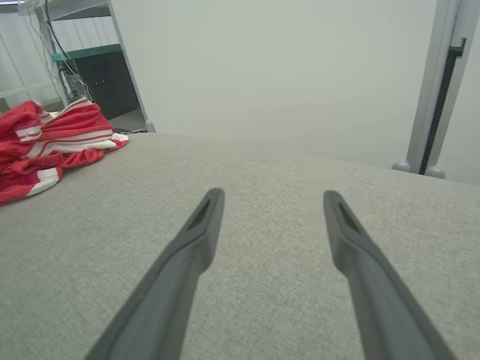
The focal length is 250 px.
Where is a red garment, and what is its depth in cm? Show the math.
Position in the image: (11, 154)
Edge pixels: (8, 111), (43, 190)
Apparent size = sqrt((43 - 8)**2 + (190 - 111)**2) = 86 px
Physical size ~ 10.9 cm
Distance from the camera = focal length * physical size / apparent size = 250 * 10.9 / 86 = 31.7 cm
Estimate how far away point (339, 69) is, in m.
0.554
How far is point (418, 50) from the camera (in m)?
0.465
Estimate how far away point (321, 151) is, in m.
0.678
